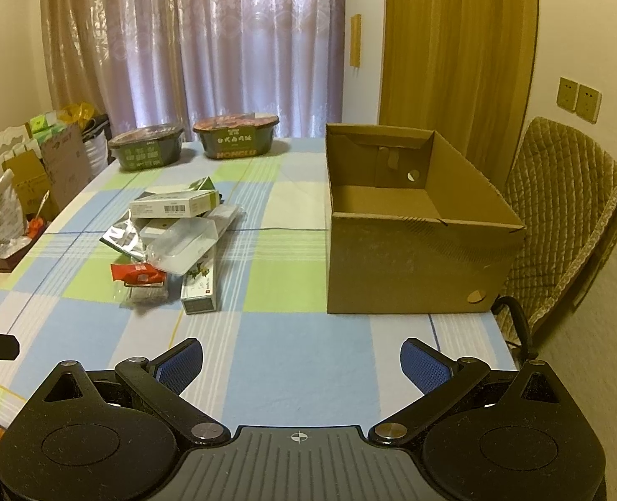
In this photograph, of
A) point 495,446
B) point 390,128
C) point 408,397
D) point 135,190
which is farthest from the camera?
point 135,190

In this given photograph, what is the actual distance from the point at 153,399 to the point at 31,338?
0.411 meters

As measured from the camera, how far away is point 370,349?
0.312 m

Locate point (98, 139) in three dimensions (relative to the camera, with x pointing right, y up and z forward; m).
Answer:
(-1.117, 0.614, 1.332)

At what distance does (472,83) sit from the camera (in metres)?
0.720

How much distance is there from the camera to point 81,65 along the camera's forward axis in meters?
1.240

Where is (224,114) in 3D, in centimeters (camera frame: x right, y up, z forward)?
(-44.6, 74.1, 153.9)

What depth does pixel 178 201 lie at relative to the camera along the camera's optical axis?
1.228 ft

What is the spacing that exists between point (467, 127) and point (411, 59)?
0.269 metres

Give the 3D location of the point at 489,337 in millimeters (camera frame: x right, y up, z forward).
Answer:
(216, -100, 316)

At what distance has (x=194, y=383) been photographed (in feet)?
0.895

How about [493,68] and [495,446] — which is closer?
[495,446]

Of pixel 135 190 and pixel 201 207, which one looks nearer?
pixel 201 207

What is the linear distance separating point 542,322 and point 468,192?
51.1cm

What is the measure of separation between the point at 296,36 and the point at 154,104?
0.828 m

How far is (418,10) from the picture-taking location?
0.604 m

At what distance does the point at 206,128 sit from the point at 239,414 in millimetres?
613

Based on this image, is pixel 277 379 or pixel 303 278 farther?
pixel 303 278

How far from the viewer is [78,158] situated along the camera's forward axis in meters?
1.165

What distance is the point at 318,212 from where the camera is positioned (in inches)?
20.71

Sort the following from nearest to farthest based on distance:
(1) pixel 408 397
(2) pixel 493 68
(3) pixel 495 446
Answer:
(3) pixel 495 446 < (1) pixel 408 397 < (2) pixel 493 68

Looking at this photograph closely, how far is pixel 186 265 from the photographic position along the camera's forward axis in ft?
1.159

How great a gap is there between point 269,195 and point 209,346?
1.090ft
